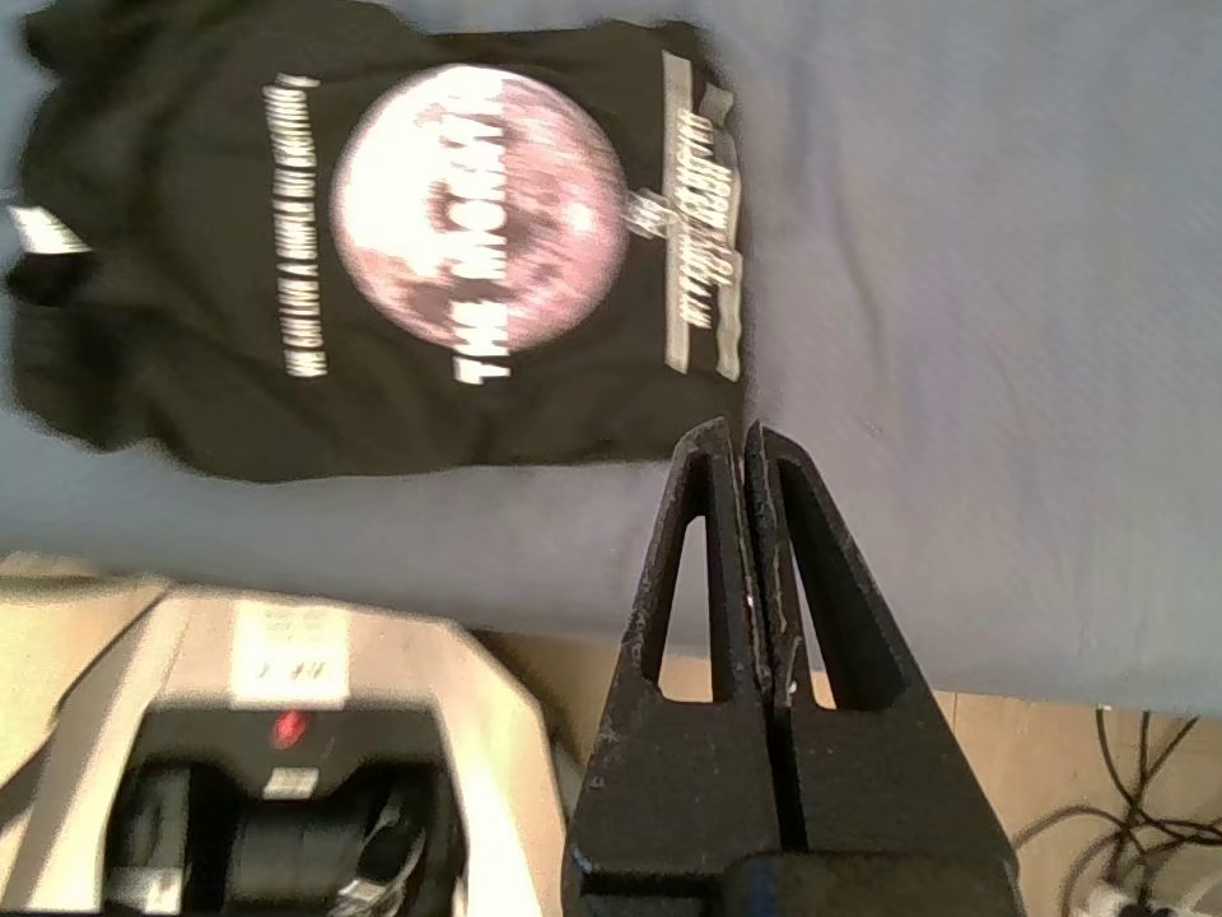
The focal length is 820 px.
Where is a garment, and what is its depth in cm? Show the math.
Pixel: (387, 265)
Edge pixels: (26, 240), (737, 240)
Apparent size = 737 - 26 = 711 px
Physical size ≈ 33.5 cm
Distance from the camera = focal length * physical size / apparent size = 820 * 33.5 / 711 = 38.6 cm
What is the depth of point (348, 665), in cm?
79.0
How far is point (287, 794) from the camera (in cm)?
74.8
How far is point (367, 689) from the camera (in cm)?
77.7
